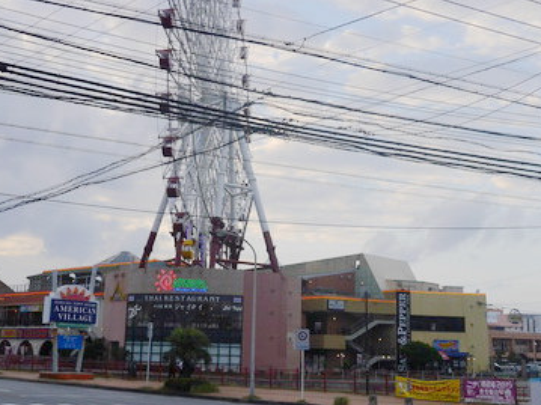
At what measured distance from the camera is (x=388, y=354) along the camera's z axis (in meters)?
78.2

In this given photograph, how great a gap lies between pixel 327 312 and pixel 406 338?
26.1 feet

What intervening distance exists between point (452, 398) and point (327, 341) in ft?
120

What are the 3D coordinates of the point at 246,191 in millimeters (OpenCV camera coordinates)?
(-2274, -1002, 70177)

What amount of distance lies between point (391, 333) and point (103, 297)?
29893 mm

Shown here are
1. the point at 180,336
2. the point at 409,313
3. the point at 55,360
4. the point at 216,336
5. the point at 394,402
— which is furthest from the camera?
the point at 409,313

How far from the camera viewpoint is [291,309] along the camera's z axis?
65.9m

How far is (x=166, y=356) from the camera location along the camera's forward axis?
49128 mm

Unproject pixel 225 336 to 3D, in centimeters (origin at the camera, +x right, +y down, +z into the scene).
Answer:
(-384, 1134, 6385)

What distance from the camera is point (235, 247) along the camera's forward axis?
73.1m

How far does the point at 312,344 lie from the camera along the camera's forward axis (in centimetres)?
7444

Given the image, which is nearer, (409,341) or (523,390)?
(523,390)

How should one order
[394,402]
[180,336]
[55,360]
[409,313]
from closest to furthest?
[394,402], [180,336], [55,360], [409,313]

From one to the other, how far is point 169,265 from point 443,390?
34.4m

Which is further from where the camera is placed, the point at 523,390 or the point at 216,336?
the point at 216,336

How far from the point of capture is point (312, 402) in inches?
1405

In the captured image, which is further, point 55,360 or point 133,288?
point 133,288

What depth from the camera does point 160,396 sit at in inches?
1561

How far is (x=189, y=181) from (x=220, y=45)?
12953 millimetres

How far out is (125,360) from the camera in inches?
2350

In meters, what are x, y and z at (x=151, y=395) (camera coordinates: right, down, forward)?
(-6.44, 10.40, 40.77)

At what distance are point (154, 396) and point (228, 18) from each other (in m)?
38.6

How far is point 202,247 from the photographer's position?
234 ft
